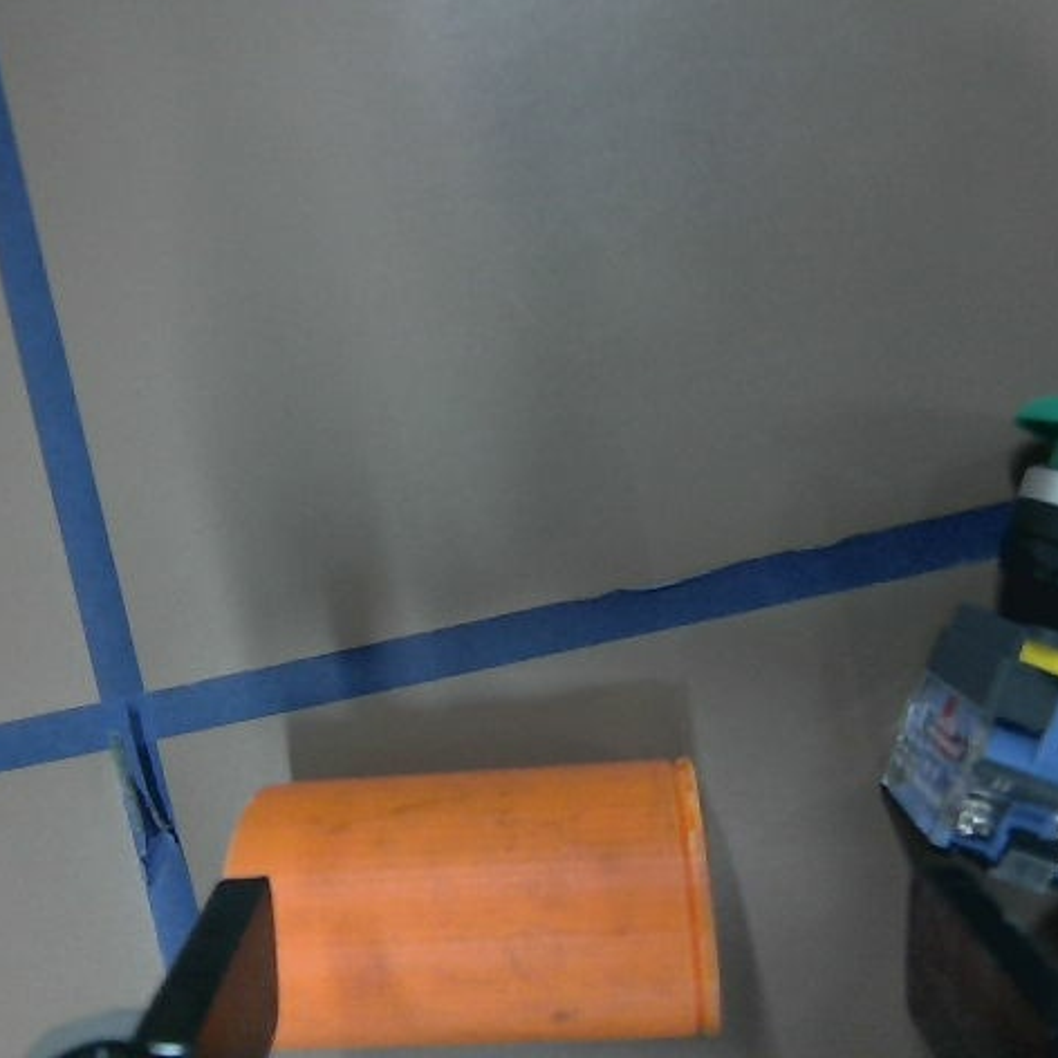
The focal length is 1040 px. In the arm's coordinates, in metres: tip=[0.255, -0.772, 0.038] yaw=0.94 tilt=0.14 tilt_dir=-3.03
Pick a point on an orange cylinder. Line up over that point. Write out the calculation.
Orange cylinder: pixel (487, 906)
Going straight down, the gripper lands at: (583, 883)
Error right in the picture ~ -0.016 m
Error up in the picture ~ -0.004 m
Picture right, in the arm's axes = (cos(yaw), sin(yaw)) = (cos(0.94), sin(0.94)) = (0.590, 0.808)
Picture up, in the arm's axes = (-sin(yaw), cos(yaw)) = (-0.808, 0.590)
Move = error right * picture right + error up * picture up = -0.016 * (0.590, 0.808) + (-0.004) * (-0.808, 0.590) = (-0.006, -0.015) m
Target = tip + move = (0.255, -0.772) + (-0.006, -0.015) = (0.249, -0.787) m
Length of the move = sqrt((-0.006)**2 + (-0.015)**2) = 0.016 m
Lined up to begin with (within 0.02 m)? 0.016 < 0.02, so yes
